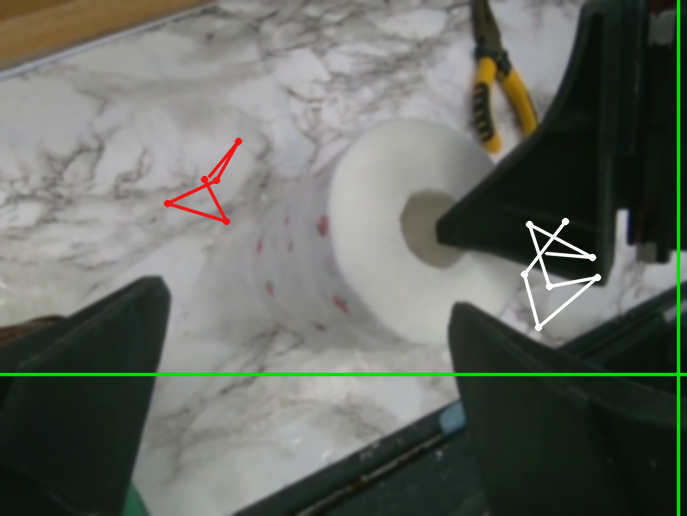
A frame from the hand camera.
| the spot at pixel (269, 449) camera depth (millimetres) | 295 |
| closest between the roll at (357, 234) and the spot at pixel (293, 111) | roll at (357, 234) |
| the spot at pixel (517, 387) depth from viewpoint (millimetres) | 97 |
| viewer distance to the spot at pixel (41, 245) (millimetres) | 257 |
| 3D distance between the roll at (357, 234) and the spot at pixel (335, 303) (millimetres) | 34 |
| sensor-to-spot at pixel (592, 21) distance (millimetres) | 156 |
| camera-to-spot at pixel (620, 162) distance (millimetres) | 181 |
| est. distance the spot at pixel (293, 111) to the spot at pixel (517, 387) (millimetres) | 284 |
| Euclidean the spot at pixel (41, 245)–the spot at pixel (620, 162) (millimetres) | 273 |
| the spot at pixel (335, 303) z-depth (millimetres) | 226 |
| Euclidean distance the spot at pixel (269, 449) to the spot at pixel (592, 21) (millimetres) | 263 |
